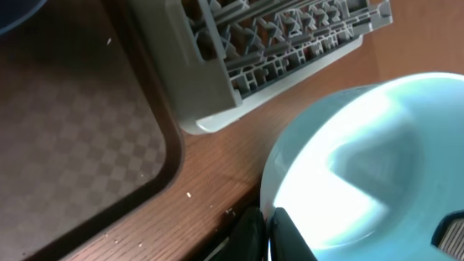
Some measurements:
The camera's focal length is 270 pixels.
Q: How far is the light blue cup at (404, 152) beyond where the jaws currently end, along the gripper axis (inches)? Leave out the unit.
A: 2.2
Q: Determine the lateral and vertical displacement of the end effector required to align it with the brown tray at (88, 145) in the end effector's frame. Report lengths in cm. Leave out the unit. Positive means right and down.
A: -15.4, 5.0
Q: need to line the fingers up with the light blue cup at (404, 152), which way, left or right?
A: right
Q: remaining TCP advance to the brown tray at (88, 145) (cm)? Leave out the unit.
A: 13.5
